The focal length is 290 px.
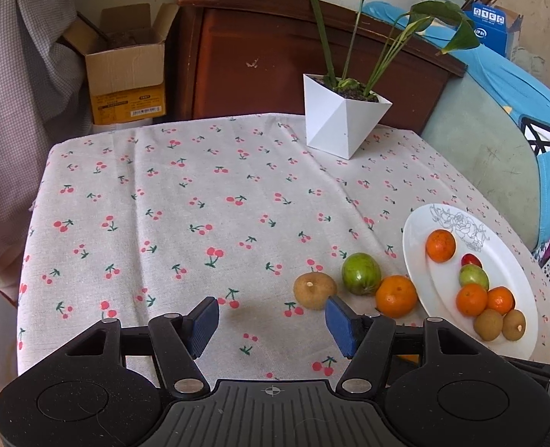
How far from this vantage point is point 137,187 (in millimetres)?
236

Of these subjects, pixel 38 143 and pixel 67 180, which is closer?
pixel 67 180

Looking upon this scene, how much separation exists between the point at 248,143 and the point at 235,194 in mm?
97

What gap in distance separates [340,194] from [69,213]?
10.10 inches

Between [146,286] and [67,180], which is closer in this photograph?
[146,286]

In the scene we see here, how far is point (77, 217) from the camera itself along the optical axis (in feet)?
0.64

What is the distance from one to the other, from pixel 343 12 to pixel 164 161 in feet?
0.89

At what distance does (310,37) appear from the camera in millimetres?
298

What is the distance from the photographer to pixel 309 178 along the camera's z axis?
0.30 metres

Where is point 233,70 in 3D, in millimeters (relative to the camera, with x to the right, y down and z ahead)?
(-49, -184, 306)

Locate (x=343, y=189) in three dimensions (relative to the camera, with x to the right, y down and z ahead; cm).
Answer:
(7.1, -3.5, 29.1)

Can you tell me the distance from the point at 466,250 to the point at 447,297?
8.6cm

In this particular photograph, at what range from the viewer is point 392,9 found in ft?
1.69

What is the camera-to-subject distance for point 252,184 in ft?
0.90

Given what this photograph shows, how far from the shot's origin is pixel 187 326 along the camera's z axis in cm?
9.8

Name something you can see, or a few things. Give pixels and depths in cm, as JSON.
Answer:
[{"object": "cherry-print cloth", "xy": [196, 206], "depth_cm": 23.6}]

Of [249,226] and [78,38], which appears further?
[78,38]

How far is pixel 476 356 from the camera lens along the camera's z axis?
6.1 centimetres
